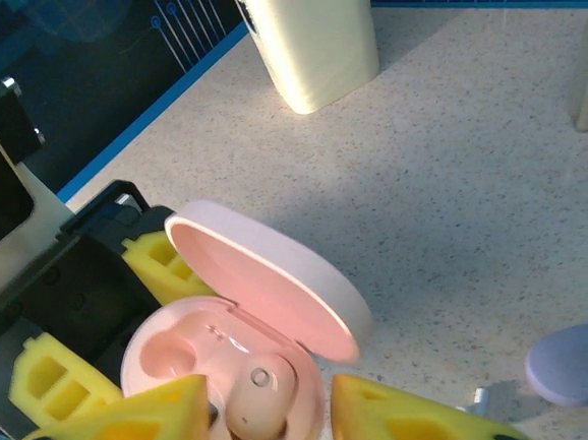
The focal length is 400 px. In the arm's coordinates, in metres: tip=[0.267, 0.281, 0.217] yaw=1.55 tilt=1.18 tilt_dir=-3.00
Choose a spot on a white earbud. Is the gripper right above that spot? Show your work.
White earbud: pixel (258, 403)
Spot straight below the gripper: (273, 398)
Offset right in the image ~ -0.004 m
Offset up in the image ~ -0.001 m
Image right, in the arm's axes = (cos(yaw), sin(yaw)) = (cos(1.55), sin(1.55)) = (0.021, 1.000)
Image up, in the arm's axes = (-sin(yaw), cos(yaw)) = (-1.000, 0.021)
Move = offset right * image right + offset up * image up = -0.004 * (0.021, 1.000) + (-0.001) * (-1.000, 0.021) = (0.001, -0.004) m
Goal = tip + move = (0.267, 0.281) + (0.001, -0.004) = (0.268, 0.277) m
Length of the move = sqrt(0.001**2 + (-0.004)**2) = 0.004 m
Lined up (within 0.02 m)? 0.004 < 0.02, so yes
